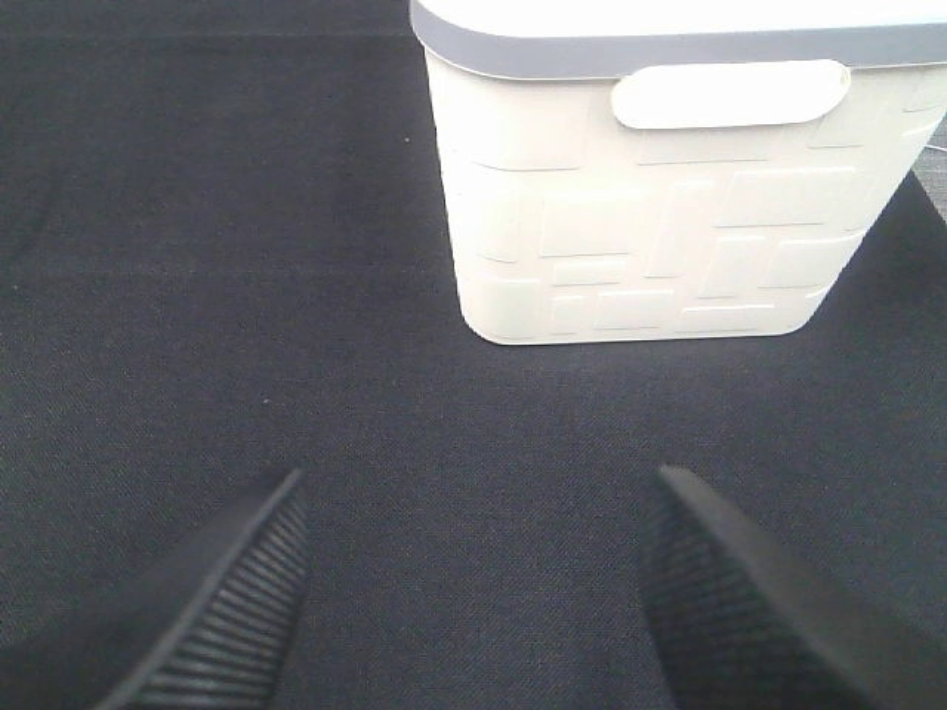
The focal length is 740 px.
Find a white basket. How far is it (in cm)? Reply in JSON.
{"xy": [666, 191], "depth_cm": 33.9}
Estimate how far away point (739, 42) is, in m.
0.272
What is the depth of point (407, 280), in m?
0.485
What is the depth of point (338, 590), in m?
0.360
